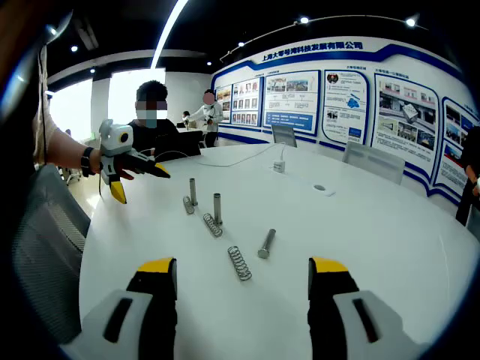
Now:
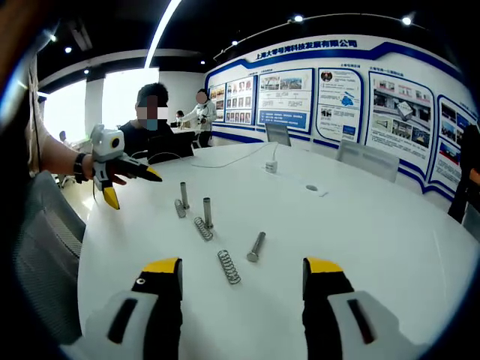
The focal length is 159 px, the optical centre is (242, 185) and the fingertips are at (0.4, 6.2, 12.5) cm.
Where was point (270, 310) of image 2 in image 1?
[279, 308]
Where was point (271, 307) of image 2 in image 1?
[281, 304]
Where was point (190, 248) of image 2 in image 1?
[198, 245]
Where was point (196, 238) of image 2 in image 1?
[205, 234]
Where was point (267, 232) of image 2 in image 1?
[276, 229]
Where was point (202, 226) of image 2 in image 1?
[212, 223]
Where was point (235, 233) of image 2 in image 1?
[244, 231]
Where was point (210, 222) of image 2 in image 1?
[219, 218]
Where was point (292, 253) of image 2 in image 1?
[299, 251]
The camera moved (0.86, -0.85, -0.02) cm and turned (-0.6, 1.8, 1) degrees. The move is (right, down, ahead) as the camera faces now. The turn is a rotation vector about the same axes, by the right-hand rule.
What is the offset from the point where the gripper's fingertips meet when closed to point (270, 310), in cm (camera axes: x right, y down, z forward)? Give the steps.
Match in image 1: (279, 308)
Lens distortion: too large to triangulate
Estimated depth ≈ 13.6 cm
Right of the camera ≈ 3.1 cm
Down from the camera ≈ 14.2 cm
Offset = (right, down, depth) - fingertips = (3.1, 14.2, 13.6) - (0.4, 6.2, 12.5) = (2.7, 8.0, 1.1) cm
Is that point where the fingertips would close? no
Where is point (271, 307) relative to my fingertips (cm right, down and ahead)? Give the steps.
Match in image 1: (281, 304)
Lens distortion: too large to triangulate
Estimated depth ≈ 14.1 cm
Right of the camera ≈ 3.4 cm
Down from the camera ≈ 14.0 cm
Offset = (right, down, depth) - fingertips = (3.4, 14.0, 14.1) - (0.4, 6.2, 12.5) = (3.0, 7.8, 1.6) cm
Is that point where the fingertips would close? no
